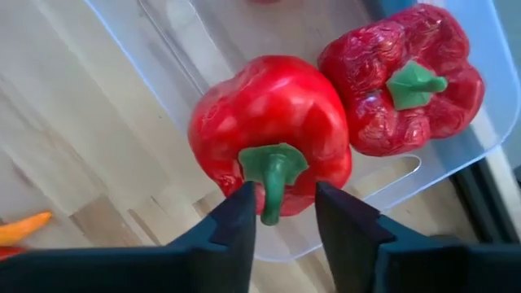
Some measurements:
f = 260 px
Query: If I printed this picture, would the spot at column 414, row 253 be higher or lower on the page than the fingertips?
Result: Lower
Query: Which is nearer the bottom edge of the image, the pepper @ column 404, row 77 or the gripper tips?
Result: The gripper tips
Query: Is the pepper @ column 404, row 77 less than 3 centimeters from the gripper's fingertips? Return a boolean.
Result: False
